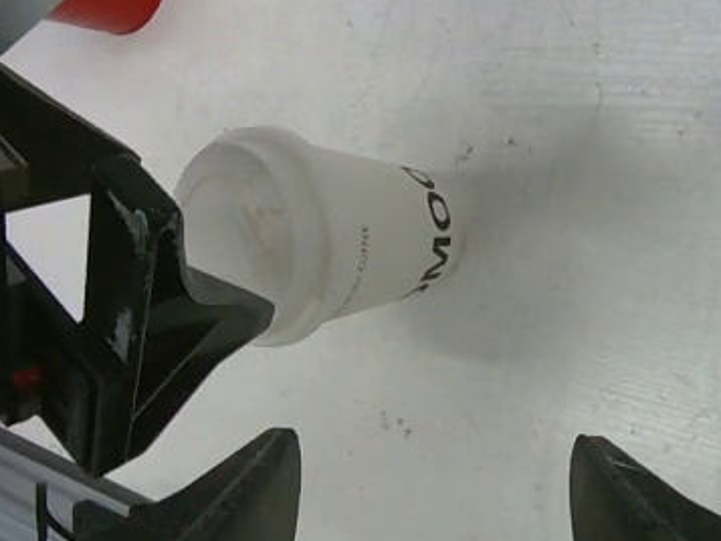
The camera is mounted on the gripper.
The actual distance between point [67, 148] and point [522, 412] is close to 23.1 centimetres.
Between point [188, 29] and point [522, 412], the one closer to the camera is point [522, 412].
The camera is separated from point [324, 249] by 30.9 centimetres.
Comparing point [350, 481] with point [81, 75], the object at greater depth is point [81, 75].
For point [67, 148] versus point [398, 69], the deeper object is point [398, 69].
